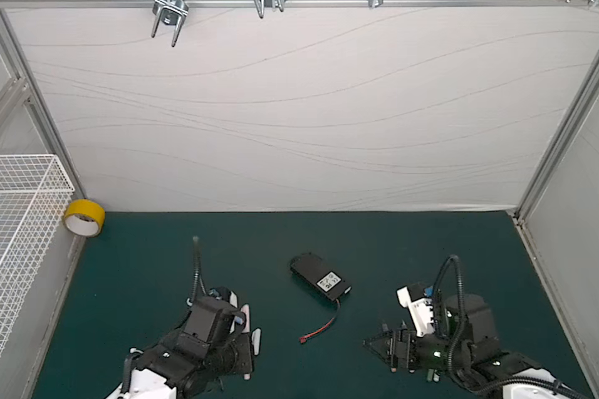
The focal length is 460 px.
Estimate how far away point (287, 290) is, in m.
1.113
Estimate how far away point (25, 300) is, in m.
0.674
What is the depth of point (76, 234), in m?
1.193
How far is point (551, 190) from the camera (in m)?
1.176
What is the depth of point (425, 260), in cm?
116.4
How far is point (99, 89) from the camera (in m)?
0.987
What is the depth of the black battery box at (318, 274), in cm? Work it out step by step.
Real size ≈ 15.9 cm
Opposite edges: (294, 253), (342, 295)
Size in the image = √((342 − 294)² + (295 − 253)²) = 64 px
Distance = focal length × real size / size in the image = 460 × 15.9 / 64 = 114.3 cm
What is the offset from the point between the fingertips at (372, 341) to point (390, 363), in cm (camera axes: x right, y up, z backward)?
1.4, -2.1, 8.4
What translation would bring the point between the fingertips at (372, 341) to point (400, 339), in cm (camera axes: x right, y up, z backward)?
3.1, 2.0, 8.2
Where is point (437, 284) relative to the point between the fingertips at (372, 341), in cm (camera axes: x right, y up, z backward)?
9.0, 11.3, 9.5
